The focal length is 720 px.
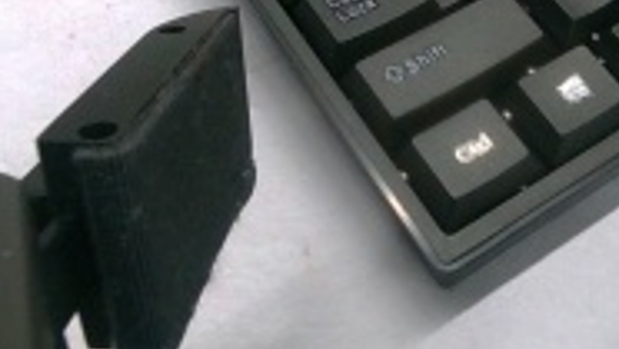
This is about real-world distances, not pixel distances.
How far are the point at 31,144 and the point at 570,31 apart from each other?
110mm

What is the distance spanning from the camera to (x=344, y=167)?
147mm

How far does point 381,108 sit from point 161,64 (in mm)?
49

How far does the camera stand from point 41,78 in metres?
0.163

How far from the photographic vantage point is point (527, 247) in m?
0.135

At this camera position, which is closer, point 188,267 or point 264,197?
point 188,267

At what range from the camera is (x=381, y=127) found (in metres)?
0.132

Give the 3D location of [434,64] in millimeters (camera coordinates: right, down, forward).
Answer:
(24, -21, 134)

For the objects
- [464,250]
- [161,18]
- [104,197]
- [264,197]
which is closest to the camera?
[104,197]

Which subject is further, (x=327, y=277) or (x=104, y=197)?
(x=327, y=277)

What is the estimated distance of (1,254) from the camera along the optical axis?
2.85 inches

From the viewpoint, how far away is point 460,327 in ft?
0.424

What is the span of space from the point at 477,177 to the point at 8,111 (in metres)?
0.098

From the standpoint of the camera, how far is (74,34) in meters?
0.168

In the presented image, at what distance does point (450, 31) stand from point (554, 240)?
0.045m

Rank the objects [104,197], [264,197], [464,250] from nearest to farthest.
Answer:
1. [104,197]
2. [464,250]
3. [264,197]

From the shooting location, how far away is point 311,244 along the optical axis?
0.140 meters

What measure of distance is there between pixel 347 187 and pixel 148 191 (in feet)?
0.220

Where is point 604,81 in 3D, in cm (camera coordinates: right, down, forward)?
(5.6, -1.8, 13.0)

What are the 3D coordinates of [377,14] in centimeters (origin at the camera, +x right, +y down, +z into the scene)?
(1.3, -3.1, 14.0)

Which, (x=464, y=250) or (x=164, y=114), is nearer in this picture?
(x=164, y=114)

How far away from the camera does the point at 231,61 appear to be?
10.5cm

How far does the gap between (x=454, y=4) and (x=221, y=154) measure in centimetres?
6.5
